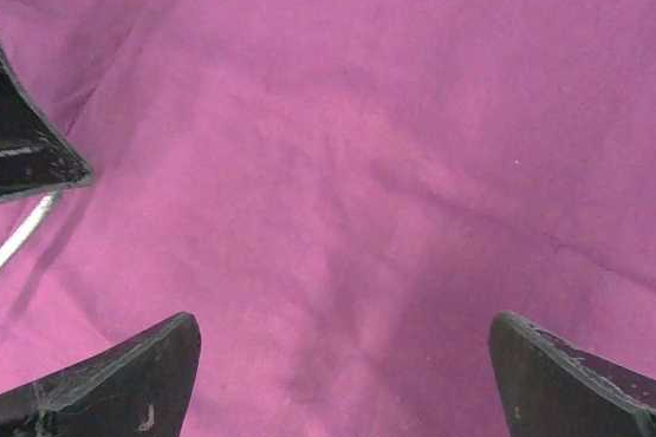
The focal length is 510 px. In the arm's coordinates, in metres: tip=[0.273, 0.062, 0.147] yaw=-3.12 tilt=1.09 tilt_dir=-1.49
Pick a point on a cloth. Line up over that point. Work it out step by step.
Cloth: pixel (406, 152)
Spot straight below the gripper: (379, 344)
Error right in the image ≈ 0.018 m
Error up in the image ≈ 0.113 m
Image right, in the arm's axes = (cos(yaw), sin(yaw)) = (cos(-3.12), sin(-3.12)) = (-1.000, -0.022)
Image up, in the arm's axes = (-sin(yaw), cos(yaw)) = (0.022, -1.000)
Move = error right × image right + error up × image up = 0.018 × (-1.000, -0.022) + 0.113 × (0.022, -1.000) = (-0.016, -0.113) m
New position = tip + move = (0.273, 0.062) + (-0.016, -0.113) = (0.257, -0.051) m
Distance to move = √((-0.016)² + (-0.113)²) = 0.114 m
Lined up already (within 0.02 m)? 0.114 ≥ 0.02, so no
